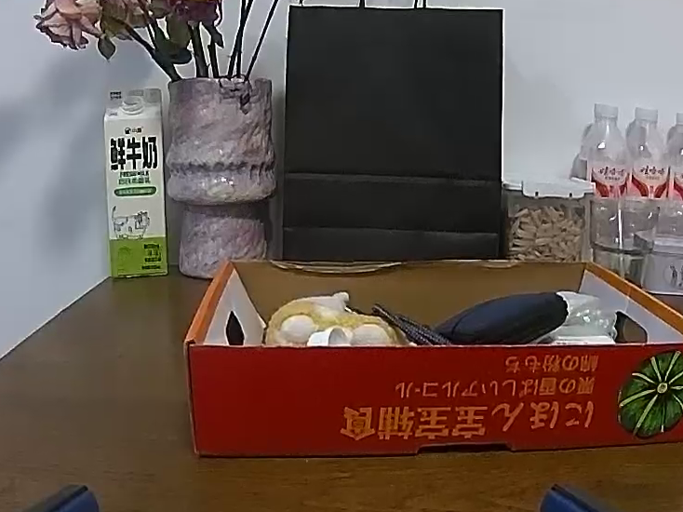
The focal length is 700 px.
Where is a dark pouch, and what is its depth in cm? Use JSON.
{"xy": [504, 318], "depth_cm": 44.7}
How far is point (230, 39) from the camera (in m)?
0.82
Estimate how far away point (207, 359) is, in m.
0.39
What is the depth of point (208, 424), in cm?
39.9
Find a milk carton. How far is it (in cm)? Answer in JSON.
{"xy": [139, 185], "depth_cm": 82.7}
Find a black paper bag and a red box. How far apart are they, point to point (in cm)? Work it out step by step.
Black paper bag: at (393, 134), depth ≈ 78.0 cm
Red box: at (448, 395), depth ≈ 39.4 cm
Difference across the image ≈ 25.6 cm
Depth difference = 78.0 − 39.4 = 38.6 cm
Distance = √(difference across the image² + depth difference²) = √(25.6² + 38.6²) = 46.3 cm
